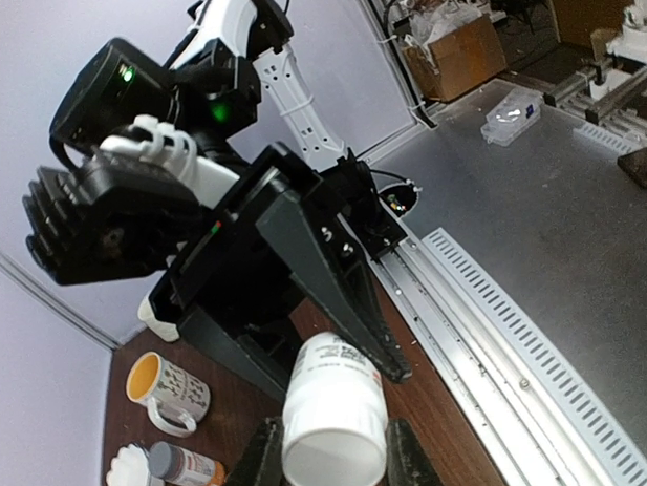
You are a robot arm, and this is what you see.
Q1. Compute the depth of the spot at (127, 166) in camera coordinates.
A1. Depth: 8.4 centimeters.

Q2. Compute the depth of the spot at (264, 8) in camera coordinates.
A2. Depth: 37.4 centimeters.

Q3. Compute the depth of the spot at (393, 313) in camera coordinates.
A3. Depth: 48.2 centimeters.

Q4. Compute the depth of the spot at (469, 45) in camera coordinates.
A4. Depth: 70.3 centimeters.

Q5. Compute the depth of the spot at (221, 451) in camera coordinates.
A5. Depth: 45.7 centimeters.

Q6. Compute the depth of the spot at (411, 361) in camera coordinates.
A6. Depth: 41.8 centimeters.

